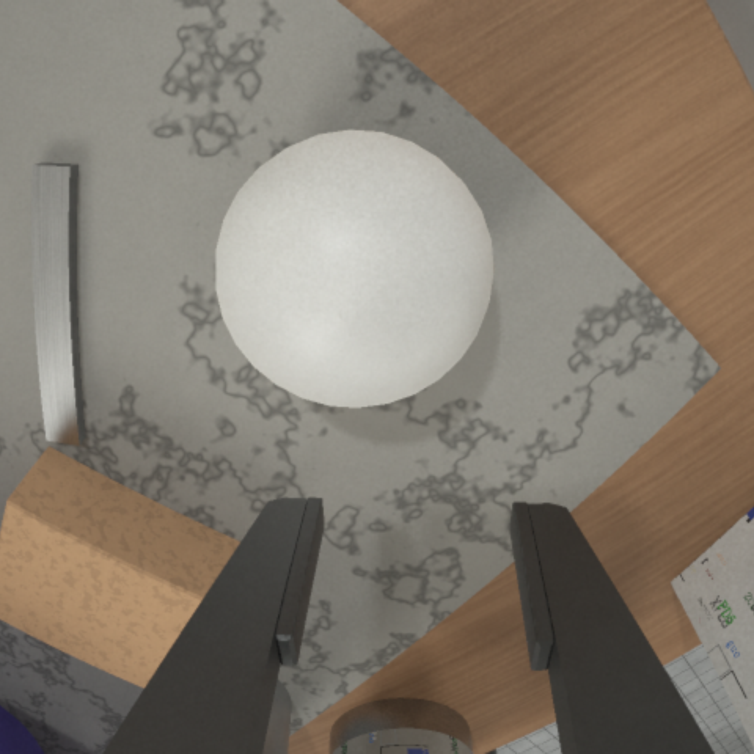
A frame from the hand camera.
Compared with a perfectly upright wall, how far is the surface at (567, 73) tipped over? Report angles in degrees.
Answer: 90 deg
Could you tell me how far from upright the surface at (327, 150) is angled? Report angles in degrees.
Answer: 23 deg
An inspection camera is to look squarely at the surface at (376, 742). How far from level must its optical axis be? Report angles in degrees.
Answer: 0 deg
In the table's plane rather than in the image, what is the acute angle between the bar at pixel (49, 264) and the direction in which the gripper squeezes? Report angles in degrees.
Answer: 82 deg
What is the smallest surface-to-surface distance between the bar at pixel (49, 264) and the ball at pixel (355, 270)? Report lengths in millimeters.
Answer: 49 mm
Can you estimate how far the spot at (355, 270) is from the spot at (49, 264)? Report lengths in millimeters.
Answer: 97 mm
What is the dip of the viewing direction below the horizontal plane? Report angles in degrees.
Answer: 66 deg
